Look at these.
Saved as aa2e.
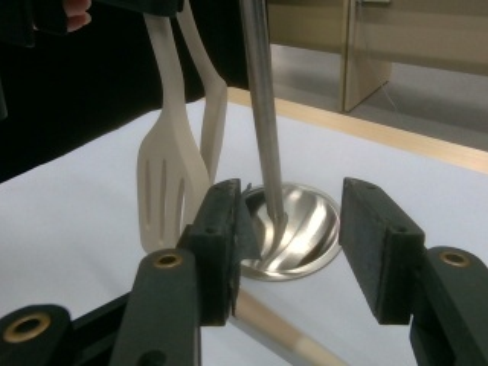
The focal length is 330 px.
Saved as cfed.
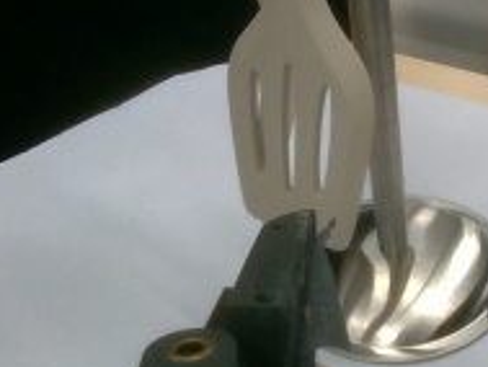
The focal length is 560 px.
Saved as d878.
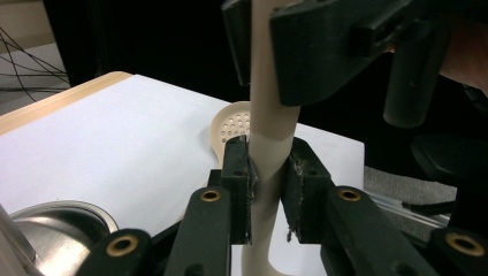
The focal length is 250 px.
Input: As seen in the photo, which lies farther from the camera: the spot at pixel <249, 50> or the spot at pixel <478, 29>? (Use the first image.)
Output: The spot at pixel <478, 29>
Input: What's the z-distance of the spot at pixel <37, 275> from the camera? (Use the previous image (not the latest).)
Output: About 42.7 cm
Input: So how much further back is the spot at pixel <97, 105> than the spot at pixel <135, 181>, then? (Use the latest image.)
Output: About 13.5 cm
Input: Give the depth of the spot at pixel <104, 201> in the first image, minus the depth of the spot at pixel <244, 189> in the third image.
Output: 36.6 cm
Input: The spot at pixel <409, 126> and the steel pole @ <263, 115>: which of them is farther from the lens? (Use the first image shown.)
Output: The spot at pixel <409, 126>
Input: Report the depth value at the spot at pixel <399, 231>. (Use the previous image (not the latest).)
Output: About 32.2 cm
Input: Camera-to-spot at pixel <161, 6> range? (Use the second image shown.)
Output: About 70.2 cm
